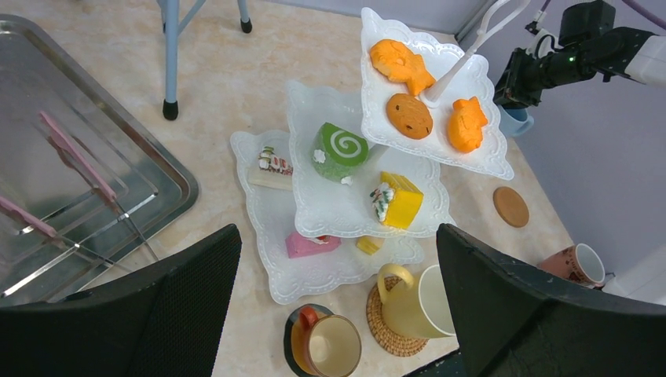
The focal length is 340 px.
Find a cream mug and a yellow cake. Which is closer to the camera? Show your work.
Cream mug: at (415, 304), depth ≈ 38.2 cm
Yellow cake: at (396, 196), depth ≈ 34.4 cm
Comparison: 34.4 < 38.2
Answer: yellow cake
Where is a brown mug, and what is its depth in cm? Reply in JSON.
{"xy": [574, 265], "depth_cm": 57.1}
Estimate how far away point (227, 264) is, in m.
0.130
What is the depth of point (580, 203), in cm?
78.0
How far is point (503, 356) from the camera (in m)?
0.091
